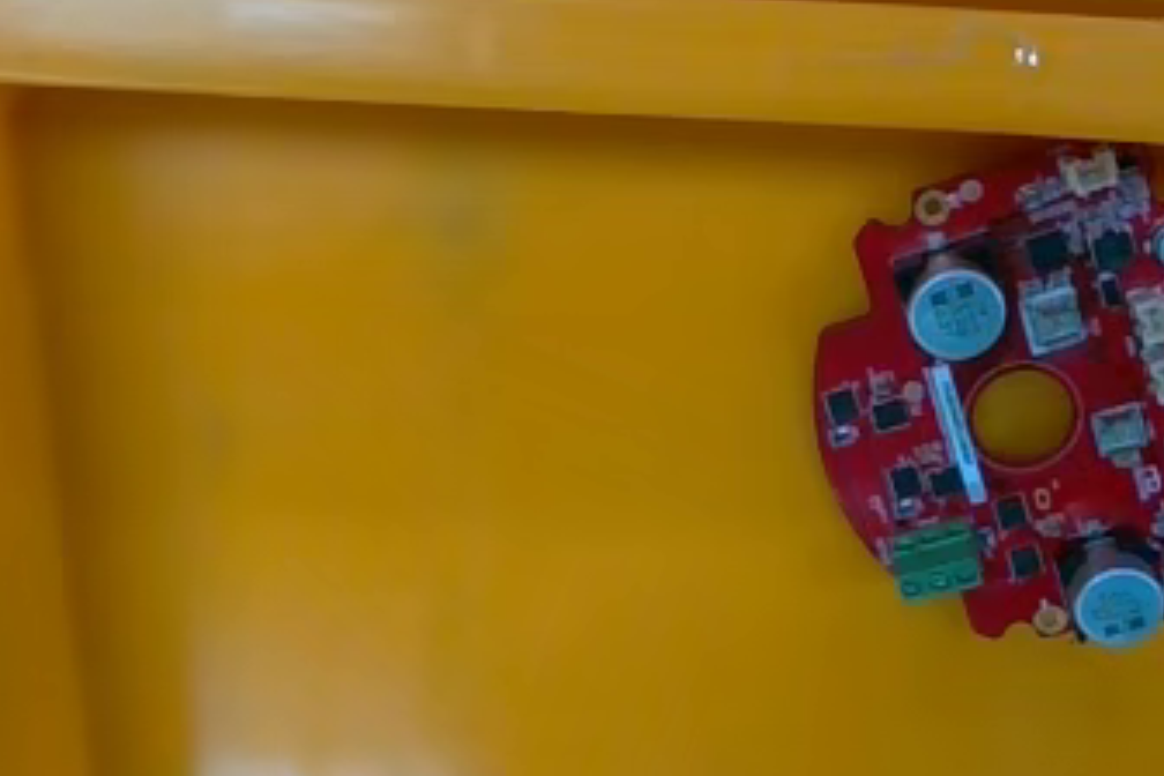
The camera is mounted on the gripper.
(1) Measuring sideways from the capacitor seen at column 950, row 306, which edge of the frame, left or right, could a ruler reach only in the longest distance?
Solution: Left
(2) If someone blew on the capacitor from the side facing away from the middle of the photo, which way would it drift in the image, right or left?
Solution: Left
